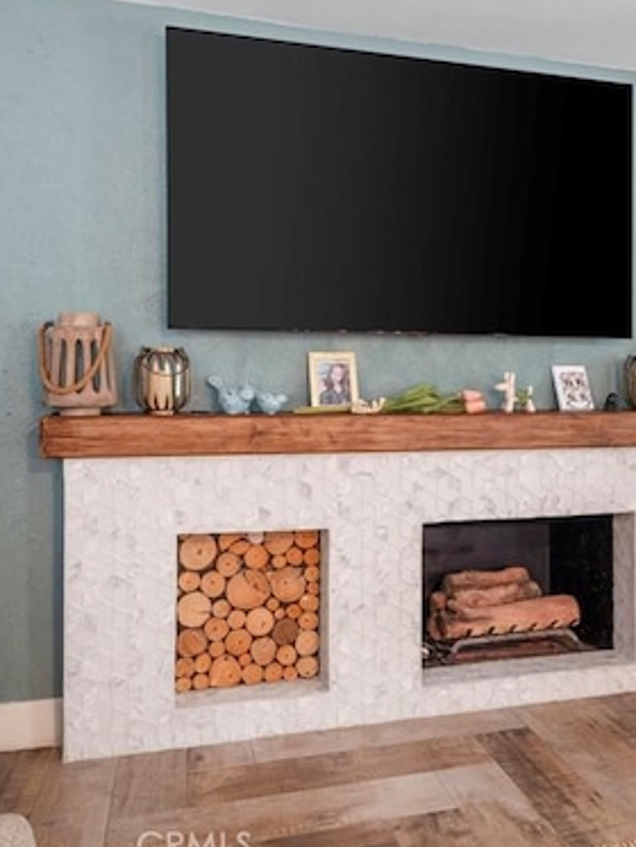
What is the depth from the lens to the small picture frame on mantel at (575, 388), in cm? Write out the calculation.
Opposite edges: (573, 364), (573, 411)
Physical size across the line of sight ≈ 18.4 cm
Apparent size = 411 − 364 = 47 px
Focal length ≈ 790 px
Depth = focal length × physical size ÷ apparent size = 790 × 18.4 ÷ 47 = 309.3 cm
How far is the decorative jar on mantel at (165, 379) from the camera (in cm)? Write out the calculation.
Opposite edges: (164, 345), (164, 414)
Physical size across the line of sight ≈ 22.2 cm
Apparent size = 414 − 345 = 69 px
Depth = focal length × physical size ÷ apparent size = 790 × 22.2 ÷ 69 = 254.2 cm
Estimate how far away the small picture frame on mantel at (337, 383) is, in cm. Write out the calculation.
Opposite edges: (334, 351), (334, 409)
Physical size across the line of sight ≈ 20.8 cm
Apparent size = 409 − 351 = 58 px
Depth = focal length × physical size ÷ apparent size = 790 × 20.8 ÷ 58 = 283.3 cm
